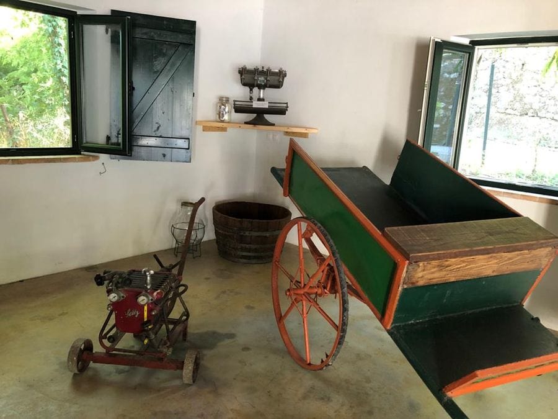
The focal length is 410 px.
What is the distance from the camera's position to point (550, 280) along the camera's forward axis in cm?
299

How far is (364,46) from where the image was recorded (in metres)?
3.62

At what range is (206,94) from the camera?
392 centimetres

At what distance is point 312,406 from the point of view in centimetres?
207

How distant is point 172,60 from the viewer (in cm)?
345

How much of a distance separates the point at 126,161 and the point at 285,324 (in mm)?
2000

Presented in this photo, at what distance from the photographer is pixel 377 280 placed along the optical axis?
5.66 ft

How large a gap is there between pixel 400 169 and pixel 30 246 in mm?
2861

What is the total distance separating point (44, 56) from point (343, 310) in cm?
288

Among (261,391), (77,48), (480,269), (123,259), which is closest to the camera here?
(480,269)

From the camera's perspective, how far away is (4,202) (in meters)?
2.97

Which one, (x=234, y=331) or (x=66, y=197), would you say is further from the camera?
(x=66, y=197)

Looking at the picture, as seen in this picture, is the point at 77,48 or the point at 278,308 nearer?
the point at 278,308

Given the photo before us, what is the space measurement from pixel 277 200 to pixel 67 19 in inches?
97.8

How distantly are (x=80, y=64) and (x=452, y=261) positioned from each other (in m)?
3.05

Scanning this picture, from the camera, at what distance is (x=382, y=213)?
2.53 m

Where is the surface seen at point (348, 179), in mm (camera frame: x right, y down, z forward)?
(497, -216, 2891)

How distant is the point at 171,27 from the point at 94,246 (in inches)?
78.0

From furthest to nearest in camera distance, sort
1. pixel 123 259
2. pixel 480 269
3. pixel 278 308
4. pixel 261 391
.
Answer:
pixel 123 259, pixel 278 308, pixel 261 391, pixel 480 269

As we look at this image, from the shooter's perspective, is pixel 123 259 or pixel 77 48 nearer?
pixel 77 48

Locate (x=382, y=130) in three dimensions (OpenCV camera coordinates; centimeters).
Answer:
(92, -70, 363)

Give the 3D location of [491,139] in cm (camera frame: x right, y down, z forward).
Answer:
(175, -58, 335)

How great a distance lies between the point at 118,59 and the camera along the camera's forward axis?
3.22 meters
